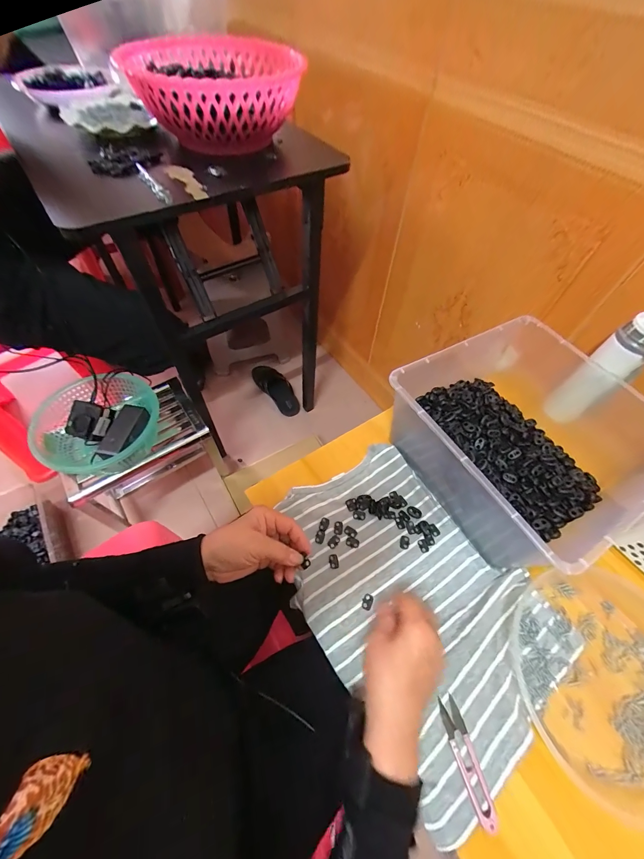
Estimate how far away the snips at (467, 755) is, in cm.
34.1
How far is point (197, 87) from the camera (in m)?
0.510
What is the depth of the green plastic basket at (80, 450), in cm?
71.5
